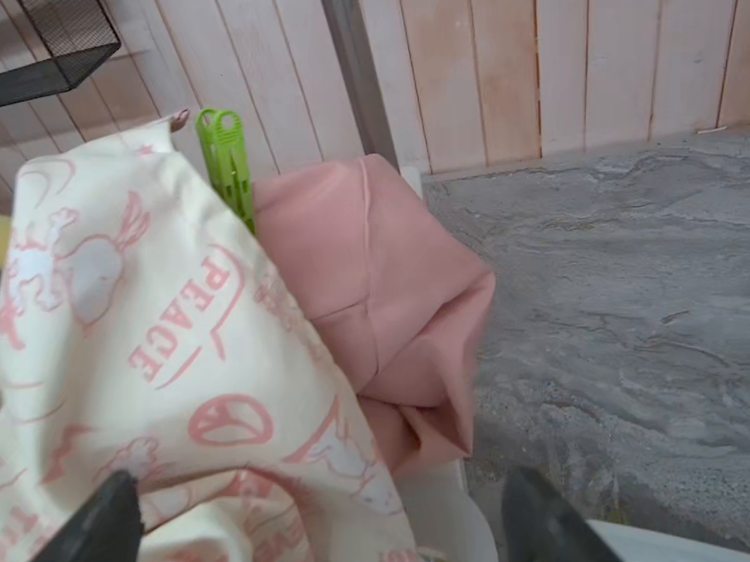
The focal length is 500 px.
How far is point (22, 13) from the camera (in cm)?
62.9
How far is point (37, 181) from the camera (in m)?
0.174
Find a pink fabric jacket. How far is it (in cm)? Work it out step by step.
Location: (393, 291)
Edges: (322, 164), (472, 425)
Size in the image = √((472 - 322)² + (425 - 164)²) = 301 px
True size ≈ 15.4 cm
Distance = focal length × true size / size in the image = 500 × 15.4 / 301 = 25.6 cm
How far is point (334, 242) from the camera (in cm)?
24.2
